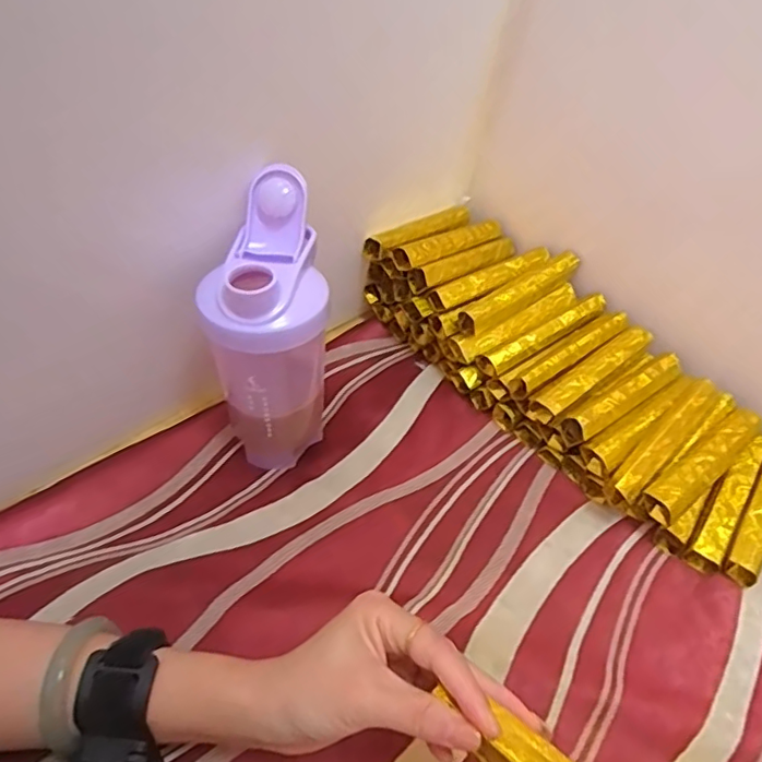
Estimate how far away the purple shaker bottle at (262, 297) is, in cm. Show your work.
Endpoints: (252, 182), (308, 448)
Physical size ≈ 20.0 cm
Apparent size = √((308 - 252)² + (448 - 182)²) = 272 px
Focal length ≈ 610 px
Distance from the camera = focal length · physical size / apparent size = 610 · 20.0 / 272 = 44.9 cm
